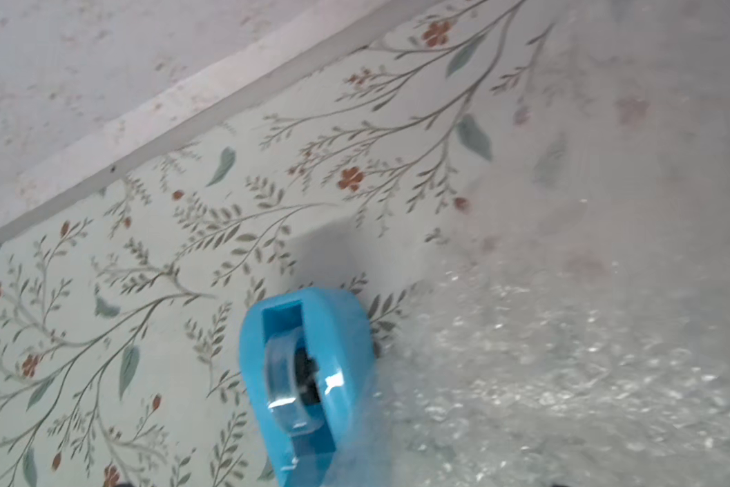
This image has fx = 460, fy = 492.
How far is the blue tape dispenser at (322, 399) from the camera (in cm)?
21.3
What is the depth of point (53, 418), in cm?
31.0
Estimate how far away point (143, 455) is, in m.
0.28
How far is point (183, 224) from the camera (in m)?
0.31
